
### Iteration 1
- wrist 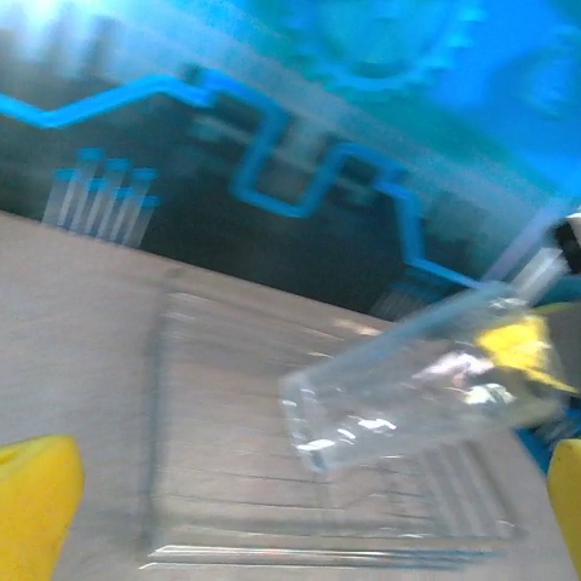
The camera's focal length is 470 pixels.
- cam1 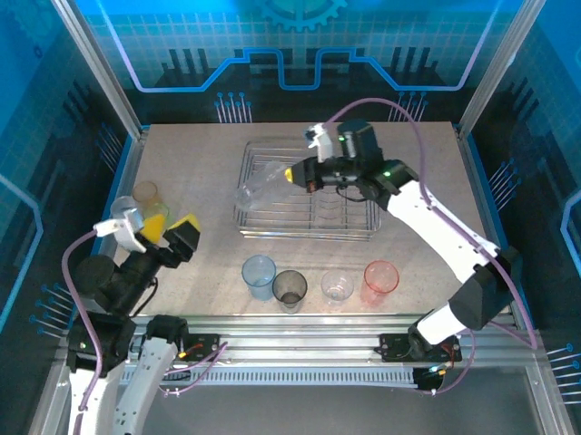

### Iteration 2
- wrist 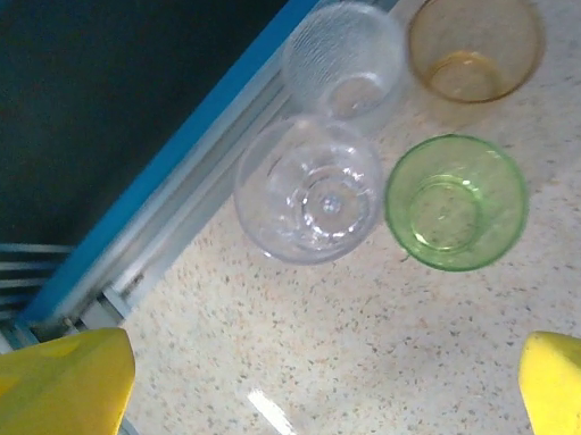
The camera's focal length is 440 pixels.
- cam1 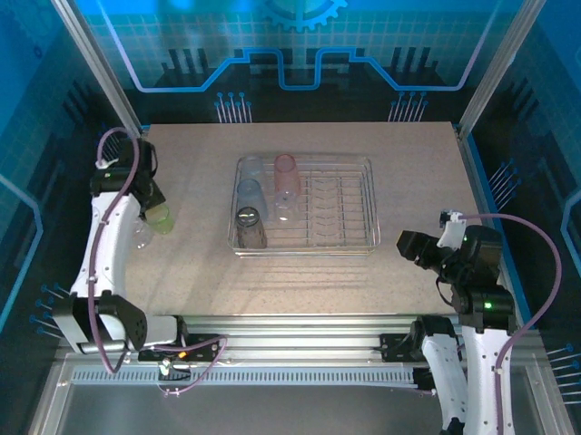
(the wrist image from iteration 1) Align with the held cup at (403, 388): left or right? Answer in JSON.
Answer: {"estimate": "right"}
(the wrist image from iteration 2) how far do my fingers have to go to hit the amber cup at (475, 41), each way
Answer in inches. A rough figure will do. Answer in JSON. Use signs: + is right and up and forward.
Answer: {"right_in": 4, "up_in": 1, "forward_in": 11}
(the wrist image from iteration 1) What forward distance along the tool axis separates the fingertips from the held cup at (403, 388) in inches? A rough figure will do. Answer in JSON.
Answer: {"estimate_in": 6}
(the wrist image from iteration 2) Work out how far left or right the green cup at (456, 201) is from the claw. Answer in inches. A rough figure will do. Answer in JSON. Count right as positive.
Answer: {"right_in": 4}
